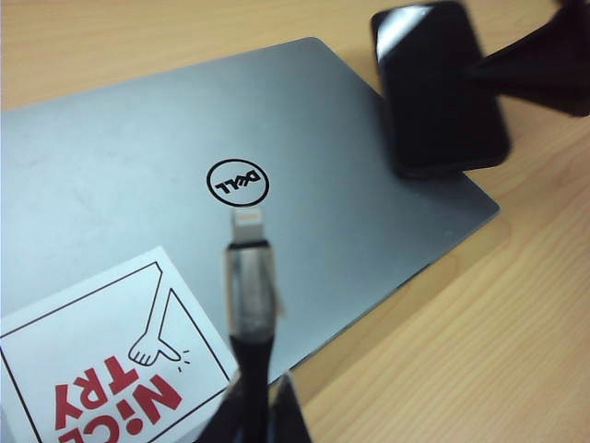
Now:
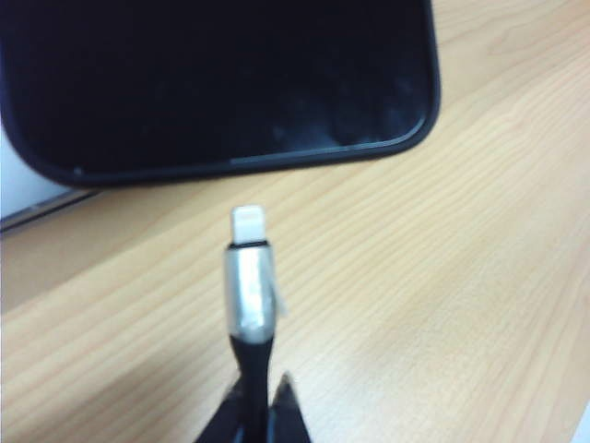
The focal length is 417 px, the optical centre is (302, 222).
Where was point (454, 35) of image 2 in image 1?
[524, 178]
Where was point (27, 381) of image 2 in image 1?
out of view
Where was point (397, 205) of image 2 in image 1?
[499, 332]
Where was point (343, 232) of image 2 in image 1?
[461, 359]
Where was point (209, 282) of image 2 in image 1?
[377, 405]
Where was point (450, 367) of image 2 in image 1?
out of view
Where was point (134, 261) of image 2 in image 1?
[332, 393]
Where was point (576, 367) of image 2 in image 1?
out of view
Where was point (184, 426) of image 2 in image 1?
out of view
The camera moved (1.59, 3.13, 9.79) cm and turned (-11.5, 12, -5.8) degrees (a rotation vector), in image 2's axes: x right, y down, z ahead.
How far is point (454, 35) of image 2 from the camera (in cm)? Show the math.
In image 1: (524, 178)
Lens distortion: small
Without the rotation = (524, 178) rotated by (11.5, -12, 5.8) degrees = (434, 116)
Shift in y = 116 - 35 = 81 px
Pixels from centre = 116 - 222 = -106 px
Depth = (focal length · move down - pixels from centre · move ahead) / shift = (417 · 3.13 - (-106) · 9.79) / 81 = (1305.21 - (-1037.74)) / 81 = 2342.95 / 81 = 28.9 cm
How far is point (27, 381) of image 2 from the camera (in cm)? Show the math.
In image 1: out of view, so can't triangulate
Estimated depth ≈ 11.4 cm
